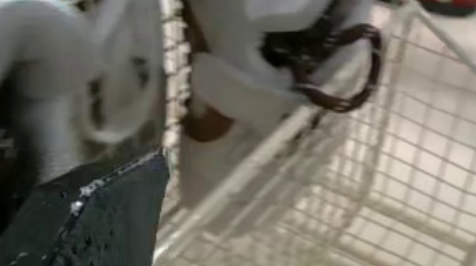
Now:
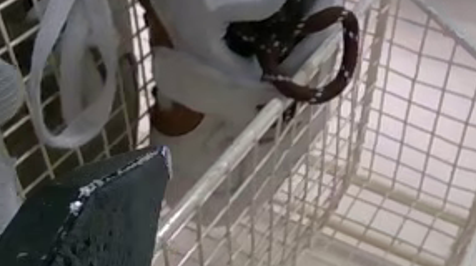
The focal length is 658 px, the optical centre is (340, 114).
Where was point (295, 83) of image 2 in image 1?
[323, 93]
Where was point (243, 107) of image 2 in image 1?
[271, 115]
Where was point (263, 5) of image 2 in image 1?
[299, 18]
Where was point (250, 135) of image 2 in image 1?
[279, 133]
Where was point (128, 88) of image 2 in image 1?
[159, 99]
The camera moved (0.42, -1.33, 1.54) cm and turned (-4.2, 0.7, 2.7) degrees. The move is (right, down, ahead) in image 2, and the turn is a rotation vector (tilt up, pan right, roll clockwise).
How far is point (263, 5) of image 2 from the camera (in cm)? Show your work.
Match in image 1: (299, 18)
Lens distortion: small
Without the rotation = (299, 18) rotated by (4.2, -0.7, -2.7) degrees = (285, -30)
Shift in y = -30 - 5 = -35 px
Pixels from centre = -30 - 114 = -144 px
Depth = (focal length · move down - pixels from centre · move ahead) / shift = (658 · (-1.33) - (-144) · 1.54) / (-35) = (-875.14 - (-221.76)) / (-35) = -653.38 / (-35) = 18.7 cm
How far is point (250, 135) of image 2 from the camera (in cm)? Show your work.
Match in image 1: (279, 133)
Lens distortion: small
Without the rotation = (279, 133) rotated by (4.2, -0.7, -2.7) degrees = (271, 88)
Shift in y = 88 - 135 = -47 px
Pixels from centre = 88 - 114 = -26 px
Depth = (focal length · move down - pixels from centre · move ahead) / shift = (658 · (-1.33) - (-26) · 1.54) / (-47) = (-875.14 - (-40.04)) / (-47) = -835.1 / (-47) = 17.8 cm
